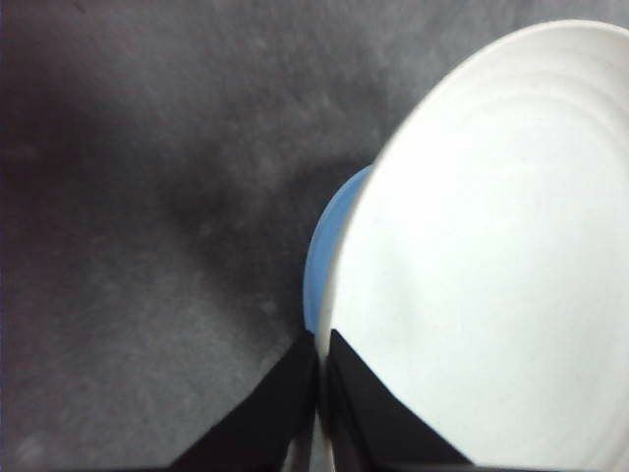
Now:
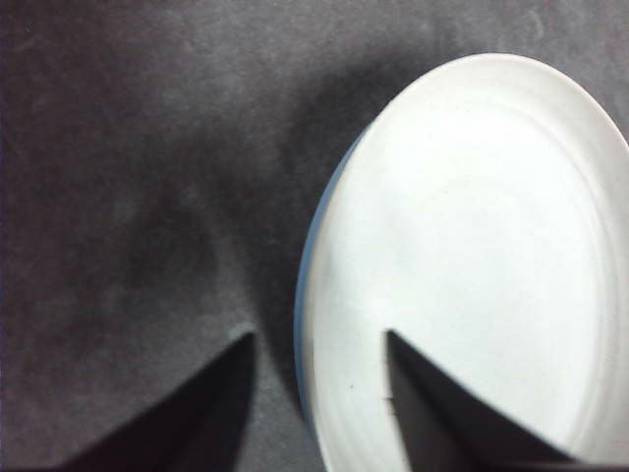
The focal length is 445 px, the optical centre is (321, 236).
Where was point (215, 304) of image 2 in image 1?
[257, 285]
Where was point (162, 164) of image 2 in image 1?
[229, 203]
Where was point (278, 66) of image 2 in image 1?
[293, 151]
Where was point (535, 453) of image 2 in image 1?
on the gripper
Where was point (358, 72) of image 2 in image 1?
[338, 156]
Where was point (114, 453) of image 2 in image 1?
on the gripper
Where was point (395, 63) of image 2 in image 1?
[360, 151]
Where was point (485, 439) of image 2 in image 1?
on the gripper
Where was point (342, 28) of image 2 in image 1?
[329, 131]
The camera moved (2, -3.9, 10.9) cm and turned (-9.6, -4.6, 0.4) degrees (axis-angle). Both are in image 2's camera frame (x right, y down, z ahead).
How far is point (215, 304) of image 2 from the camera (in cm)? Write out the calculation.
Same point in image 1: (257, 285)
Lens distortion: small
Corrected for the turn = (257, 285) rotated by (9.6, 4.6, -0.4) degrees = (293, 210)
Shift in y = 210 - 304 = -94 px
Pixels from centre = 210 - 236 = -26 px
Depth = (focal length · move down - pixels from centre · move ahead) / shift = (445 · (-3.9) - (-26) · 10.9) / (-94) = (-1735.5 - (-283.4)) / (-94) = -1452.1 / (-94) = 15.4 cm
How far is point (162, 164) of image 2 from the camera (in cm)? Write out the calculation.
Same point in image 1: (229, 203)
Lens distortion: small
Corrected for the turn = (229, 203) rotated by (9.6, 4.6, -0.4) degrees = (263, 128)
Shift in x = 263 - 162 = 101 px
Pixels from centre = 263 - 321 = -58 px
Depth = (focal length · move right - pixels from centre · move ahead) / shift = (445 · 2 - (-58) · 10.9) / 101 = (890 - (-632.2)) / 101 = 1522.2 / 101 = 15.1 cm
